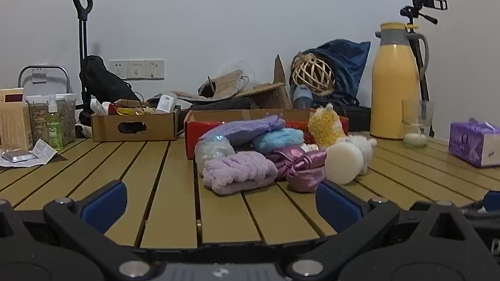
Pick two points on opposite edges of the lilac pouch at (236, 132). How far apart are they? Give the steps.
Actual span ≈ 13.9 cm
Edges: (199, 138), (284, 125)
Apparent span = √((284 - 199)² + (138 - 125)²) = 86 px
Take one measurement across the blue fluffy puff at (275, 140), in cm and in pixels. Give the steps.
Actual span ≈ 8.6 cm
Edges: (253, 146), (303, 133)
Apparent span = √((303 - 253)² + (146 - 133)²) = 52 px
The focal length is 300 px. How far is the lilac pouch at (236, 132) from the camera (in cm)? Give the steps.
Depth = focal length × actual span / apparent span = 300 × 13.9 / 86 = 48.5 cm
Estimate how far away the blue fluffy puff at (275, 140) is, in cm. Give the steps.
Depth = focal length × actual span / apparent span = 300 × 8.6 / 52 = 49.6 cm
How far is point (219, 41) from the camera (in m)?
1.331
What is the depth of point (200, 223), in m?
0.305
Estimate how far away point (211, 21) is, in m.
1.320
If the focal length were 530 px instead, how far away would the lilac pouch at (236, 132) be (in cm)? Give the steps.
Depth = focal length × actual span / apparent span = 530 × 13.9 / 86 = 85.7 cm
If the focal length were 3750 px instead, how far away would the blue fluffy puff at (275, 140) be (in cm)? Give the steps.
Depth = focal length × actual span / apparent span = 3750 × 8.6 / 52 = 620.2 cm
